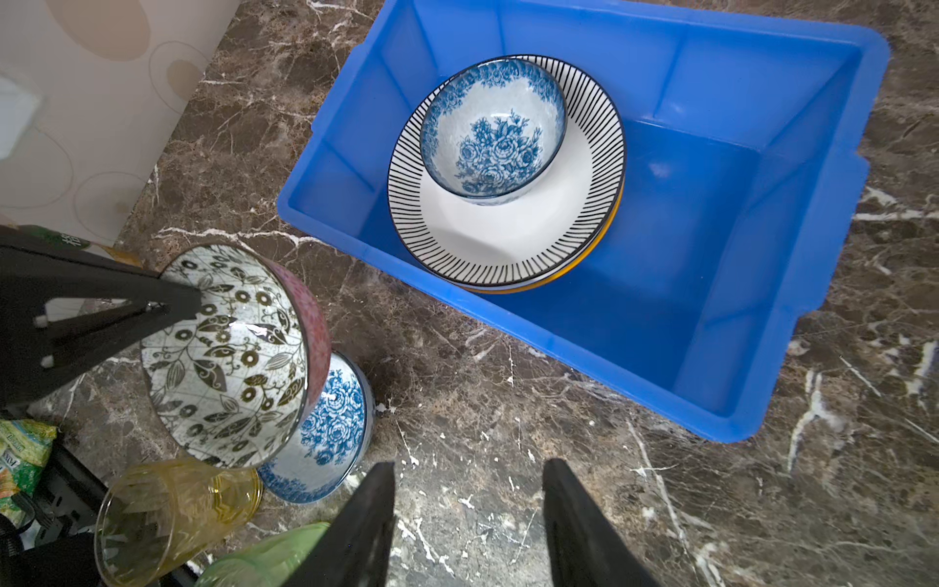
Q1. How much must you move, and which ways, to put your fingers on the blue floral bowl near [493, 132]?
A: right 0.026 metres, then down 0.072 metres, then forward 0.270 metres B: right 0.026 metres, then up 0.072 metres, then forward 0.270 metres C: left 0.026 metres, then down 0.072 metres, then forward 0.270 metres D: left 0.026 metres, then up 0.072 metres, then forward 0.270 metres
A1. B

Q2. Distance from the jaw tips to the striped-rim plate near [508, 238] along the approach axis?
A: 0.030 metres B: 0.057 metres C: 0.110 metres D: 0.214 metres
A2. D

Q3. The striped-rim plate near [508, 238]: left or right of the hand?
A: right B: left
A3. A

